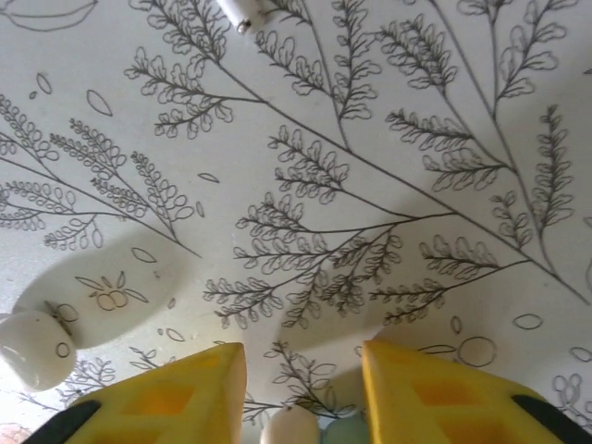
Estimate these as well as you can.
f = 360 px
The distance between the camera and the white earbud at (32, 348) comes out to 8.9 cm.
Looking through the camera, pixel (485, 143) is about 7.4 cm away.
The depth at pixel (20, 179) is 8.8 cm.
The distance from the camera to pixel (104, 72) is 7.8 cm.
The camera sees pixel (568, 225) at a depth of 7.8 cm.
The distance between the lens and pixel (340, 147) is 7.8 cm.
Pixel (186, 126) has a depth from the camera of 8.0 cm.
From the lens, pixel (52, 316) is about 9.6 cm away.
